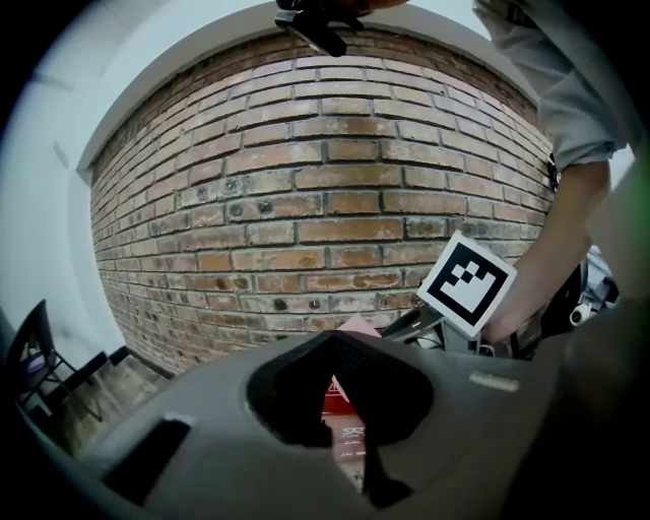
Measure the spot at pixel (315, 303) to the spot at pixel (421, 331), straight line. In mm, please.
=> Approximately 267 millimeters.
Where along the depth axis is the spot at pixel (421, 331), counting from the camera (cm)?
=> Approximately 13.5 centimeters.
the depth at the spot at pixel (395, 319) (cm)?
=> Approximately 37.1 centimeters.
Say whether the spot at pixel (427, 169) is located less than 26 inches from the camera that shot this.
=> Yes.
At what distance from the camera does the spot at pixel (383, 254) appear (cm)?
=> Approximately 33.6 centimeters.
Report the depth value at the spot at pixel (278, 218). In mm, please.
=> Approximately 327 millimeters.
